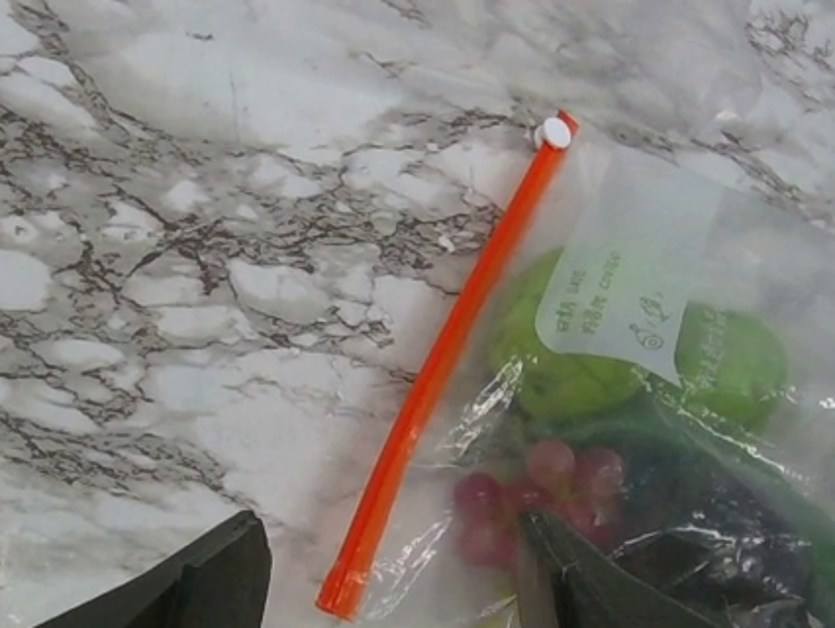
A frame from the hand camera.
The bag at <675, 369> is positioned to the gripper's right.
In the pointing direction, the distance still to close between the jaws and the bag at <675, 369> is 10.5cm.
